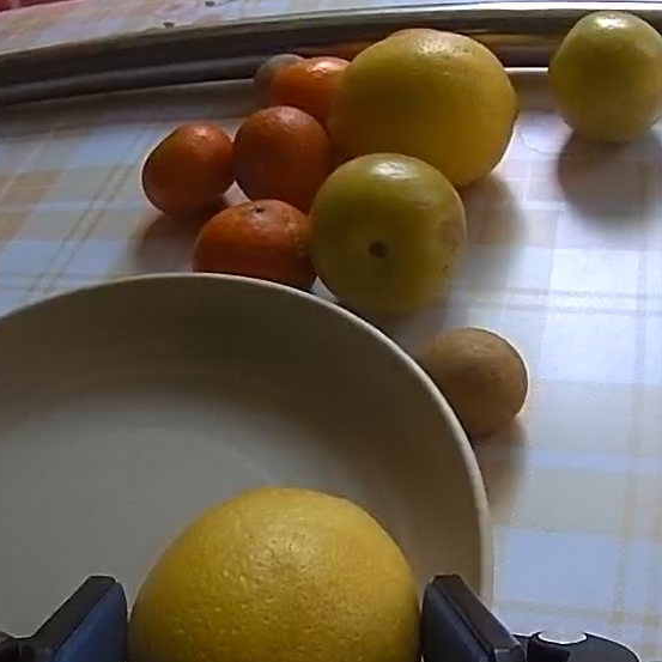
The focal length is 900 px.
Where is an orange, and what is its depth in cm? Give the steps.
Pixel: (248, 238)
Opposite edges: (201, 230), (307, 247)
Size in pixels = sqrt((307 - 201)^2 + (247 - 230)^2) = 107 px
Actual size ≈ 3.3 cm
Distance from the camera = focal length * actual size / size in pixels = 900 * 3.3 / 107 = 27.8 cm
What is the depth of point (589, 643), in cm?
9.4
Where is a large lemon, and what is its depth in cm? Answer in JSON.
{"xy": [274, 623], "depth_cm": 12.3}
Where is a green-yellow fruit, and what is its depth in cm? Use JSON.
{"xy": [614, 71], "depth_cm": 27.0}
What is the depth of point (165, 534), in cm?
22.5
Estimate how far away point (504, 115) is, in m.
0.272
